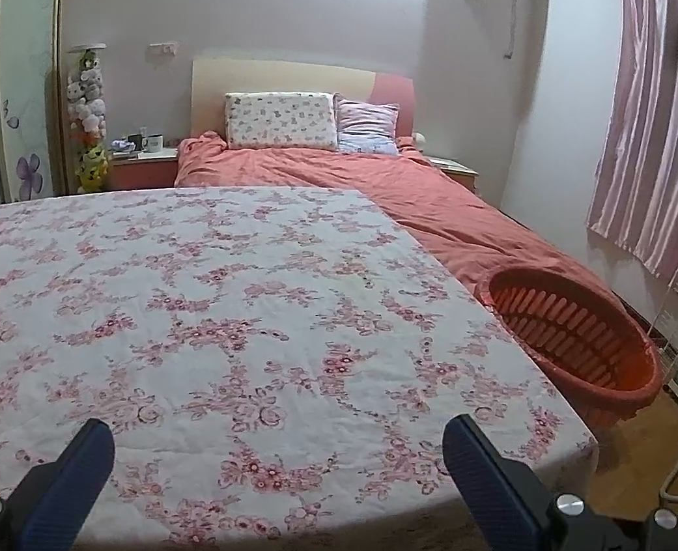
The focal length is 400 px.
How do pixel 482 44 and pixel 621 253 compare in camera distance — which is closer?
pixel 621 253

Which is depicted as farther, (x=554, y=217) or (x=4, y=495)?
(x=554, y=217)

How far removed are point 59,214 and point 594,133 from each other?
309.5 cm

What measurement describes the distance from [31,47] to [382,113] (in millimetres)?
2171

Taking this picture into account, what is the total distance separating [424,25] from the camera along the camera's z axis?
2.450 m

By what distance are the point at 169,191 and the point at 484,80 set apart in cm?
297.9

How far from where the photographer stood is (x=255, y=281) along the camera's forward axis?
0.377 m

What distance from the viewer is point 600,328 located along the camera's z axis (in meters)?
0.510

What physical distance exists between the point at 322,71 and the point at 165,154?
3.636ft

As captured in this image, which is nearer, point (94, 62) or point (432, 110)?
point (94, 62)

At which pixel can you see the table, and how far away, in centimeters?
(152, 305), 31.8 centimeters

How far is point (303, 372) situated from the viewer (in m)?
0.276

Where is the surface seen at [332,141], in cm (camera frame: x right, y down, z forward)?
(-2.3, -81.3, 234.9)

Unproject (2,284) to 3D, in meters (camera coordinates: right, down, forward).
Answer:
(-0.341, 0.000, 0.305)

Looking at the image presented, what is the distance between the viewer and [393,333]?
0.336m

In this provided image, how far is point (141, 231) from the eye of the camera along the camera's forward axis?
0.449 m

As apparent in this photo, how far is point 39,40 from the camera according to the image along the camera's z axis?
146.5cm

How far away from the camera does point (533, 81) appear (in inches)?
110.59
